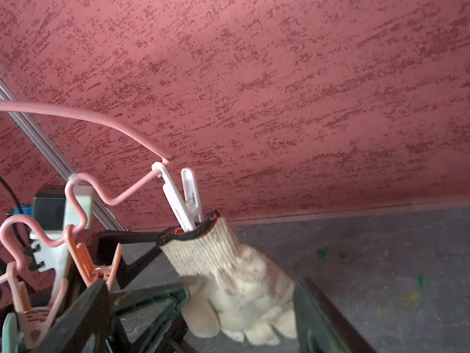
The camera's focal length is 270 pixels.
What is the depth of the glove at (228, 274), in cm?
24.0
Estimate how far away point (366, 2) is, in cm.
37.9
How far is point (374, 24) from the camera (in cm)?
38.9
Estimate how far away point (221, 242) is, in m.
0.23
